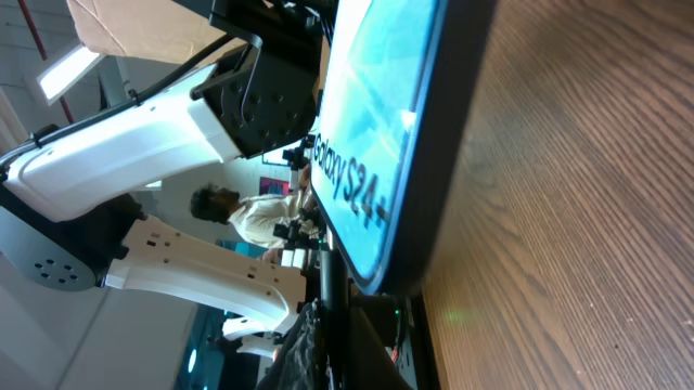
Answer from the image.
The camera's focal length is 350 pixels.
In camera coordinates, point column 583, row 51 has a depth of 9.2 inches.
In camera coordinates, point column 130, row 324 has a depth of 149.1 inches.
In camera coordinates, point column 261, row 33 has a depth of 7.9 inches.
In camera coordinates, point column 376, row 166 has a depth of 2.1 inches.
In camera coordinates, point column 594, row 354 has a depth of 7.9 inches.
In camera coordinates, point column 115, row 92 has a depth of 143.7 inches.
